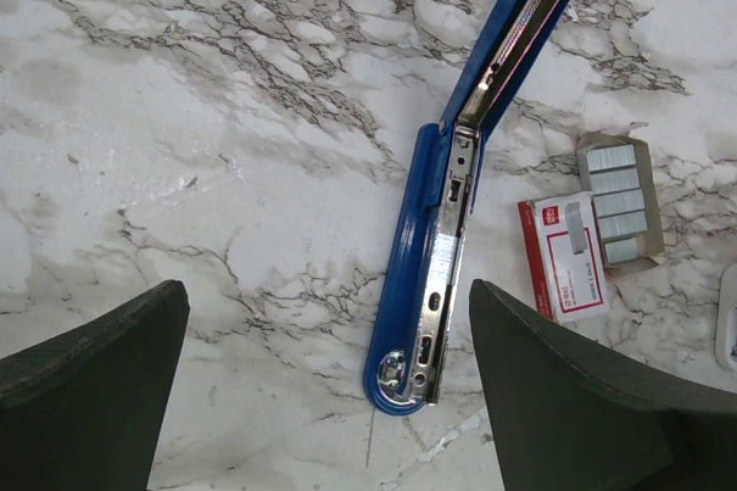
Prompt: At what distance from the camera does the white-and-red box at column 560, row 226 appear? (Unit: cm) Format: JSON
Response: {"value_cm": 28.6}

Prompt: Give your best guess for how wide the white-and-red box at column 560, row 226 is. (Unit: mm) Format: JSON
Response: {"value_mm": 40}

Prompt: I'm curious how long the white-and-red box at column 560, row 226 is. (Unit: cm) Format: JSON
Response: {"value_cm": 6.7}

